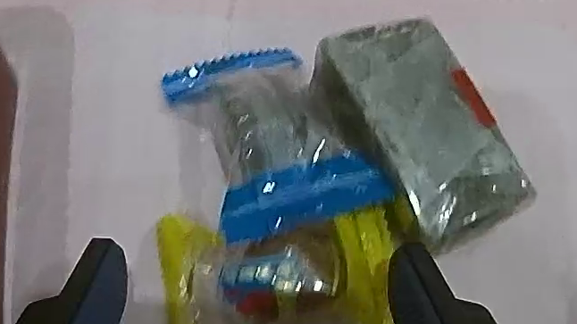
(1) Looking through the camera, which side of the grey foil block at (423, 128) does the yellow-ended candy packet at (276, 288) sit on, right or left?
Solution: left
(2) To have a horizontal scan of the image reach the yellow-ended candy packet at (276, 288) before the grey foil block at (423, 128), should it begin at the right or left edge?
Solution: left
